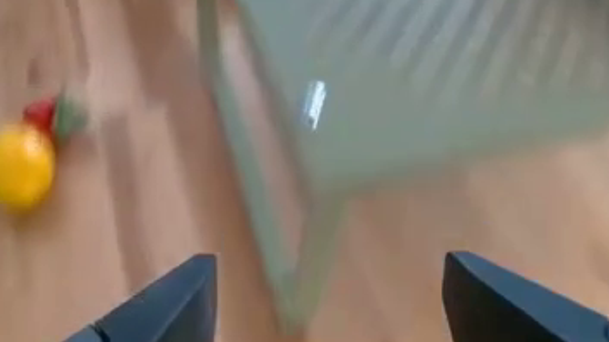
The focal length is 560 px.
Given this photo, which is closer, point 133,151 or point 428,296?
point 428,296

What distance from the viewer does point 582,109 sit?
196mm

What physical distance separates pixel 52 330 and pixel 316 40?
0.209 m

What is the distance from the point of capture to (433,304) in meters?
0.313

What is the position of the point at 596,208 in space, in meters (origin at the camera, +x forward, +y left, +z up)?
(0.356, -0.184, -0.023)

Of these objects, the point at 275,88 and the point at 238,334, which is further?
the point at 238,334

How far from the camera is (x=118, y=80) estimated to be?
0.391m

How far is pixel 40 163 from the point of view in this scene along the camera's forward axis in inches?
12.46

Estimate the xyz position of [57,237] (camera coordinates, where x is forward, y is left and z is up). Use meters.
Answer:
(0.321, 0.145, -0.039)

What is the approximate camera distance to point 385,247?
13.04 inches

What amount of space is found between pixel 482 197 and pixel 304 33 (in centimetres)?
19.6

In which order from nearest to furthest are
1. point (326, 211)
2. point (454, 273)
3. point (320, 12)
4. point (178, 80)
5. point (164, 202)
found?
point (454, 273), point (326, 211), point (320, 12), point (164, 202), point (178, 80)

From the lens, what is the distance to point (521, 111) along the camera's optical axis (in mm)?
194

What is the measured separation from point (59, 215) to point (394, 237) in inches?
7.91

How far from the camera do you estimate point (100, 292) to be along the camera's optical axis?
0.304 m

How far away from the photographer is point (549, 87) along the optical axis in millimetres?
201

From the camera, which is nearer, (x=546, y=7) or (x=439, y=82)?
(x=439, y=82)

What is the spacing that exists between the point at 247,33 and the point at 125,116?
189 millimetres

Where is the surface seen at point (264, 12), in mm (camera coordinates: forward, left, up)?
(214, 15, 60)

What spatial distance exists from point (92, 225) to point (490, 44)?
9.47 inches

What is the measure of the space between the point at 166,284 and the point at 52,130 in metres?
0.288

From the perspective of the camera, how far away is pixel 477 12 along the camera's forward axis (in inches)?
8.74

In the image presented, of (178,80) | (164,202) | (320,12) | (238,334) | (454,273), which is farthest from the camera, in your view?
(178,80)
